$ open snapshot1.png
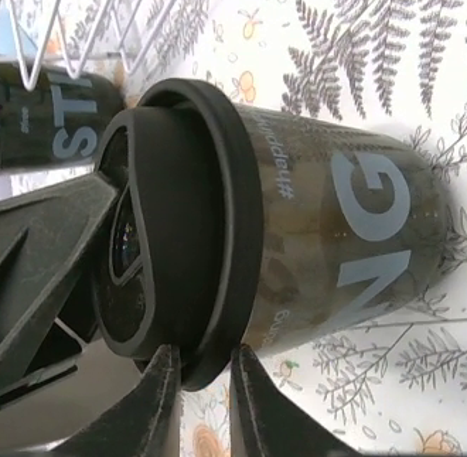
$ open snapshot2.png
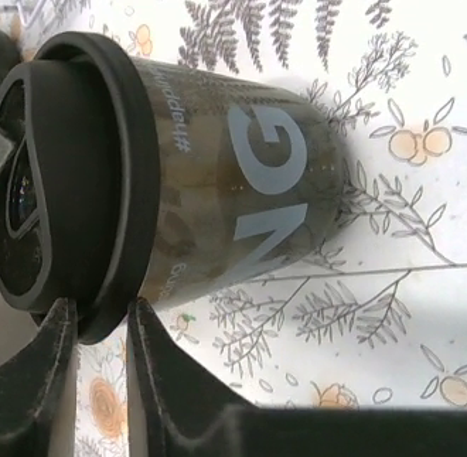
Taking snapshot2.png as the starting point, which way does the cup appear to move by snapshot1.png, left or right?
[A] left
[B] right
B
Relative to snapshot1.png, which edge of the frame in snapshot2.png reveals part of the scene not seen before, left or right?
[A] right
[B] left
A
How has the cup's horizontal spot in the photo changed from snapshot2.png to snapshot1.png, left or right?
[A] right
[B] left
A
